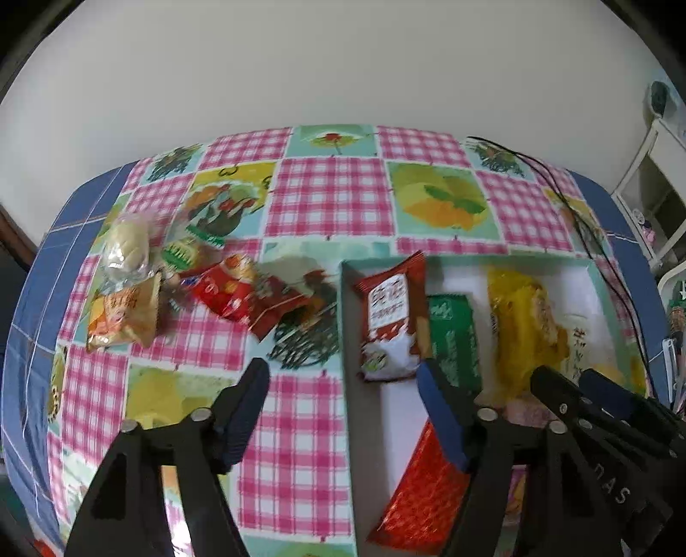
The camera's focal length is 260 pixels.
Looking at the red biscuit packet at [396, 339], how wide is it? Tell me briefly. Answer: Looks like 4.3cm.
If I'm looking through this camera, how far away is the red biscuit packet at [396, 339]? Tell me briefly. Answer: About 15.0cm from the camera.
